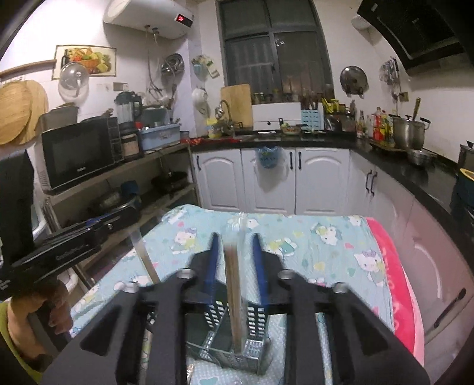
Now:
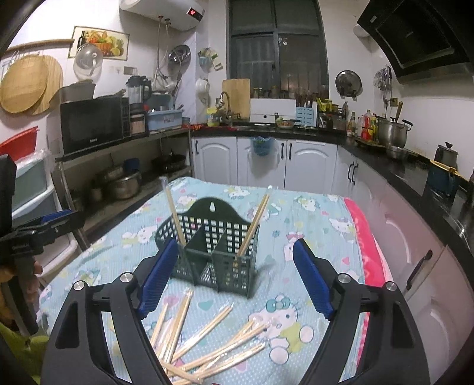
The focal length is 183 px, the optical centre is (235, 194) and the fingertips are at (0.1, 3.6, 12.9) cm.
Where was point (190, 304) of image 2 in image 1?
[190, 382]
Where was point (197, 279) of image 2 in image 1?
[197, 355]
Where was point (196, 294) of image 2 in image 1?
[198, 370]
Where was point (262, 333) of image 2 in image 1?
out of view
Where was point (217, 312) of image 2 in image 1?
out of view
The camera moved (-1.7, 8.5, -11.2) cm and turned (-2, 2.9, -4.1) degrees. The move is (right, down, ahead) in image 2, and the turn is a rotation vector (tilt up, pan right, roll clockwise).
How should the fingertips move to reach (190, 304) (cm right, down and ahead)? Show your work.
Same point in image 1: (190, 382)
Lens distortion: too large to triangulate
Depth by eye ≈ 28.1 cm
Right of the camera ≈ -8.2 cm
Down from the camera ≈ 20.1 cm
From the fingertips = (right, down, depth) - fingertips = (-8.2, 20.1, 28.1) - (0.1, 3.6, 12.9) = (-8.3, 16.5, 15.2) cm
Is that point where the fingertips would close? no
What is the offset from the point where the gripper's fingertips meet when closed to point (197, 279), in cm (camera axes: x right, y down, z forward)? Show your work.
Same point in image 1: (197, 355)
Lens distortion: too large to triangulate
Depth by eye ≈ 31.9 cm
Right of the camera ≈ -7.3 cm
Down from the camera ≈ 16.3 cm
From the fingertips = (right, down, depth) - fingertips = (-7.3, 16.3, 31.9) - (0.1, 3.6, 12.9) = (-7.4, 12.7, 19.0) cm
Is that point where the fingertips would close? no
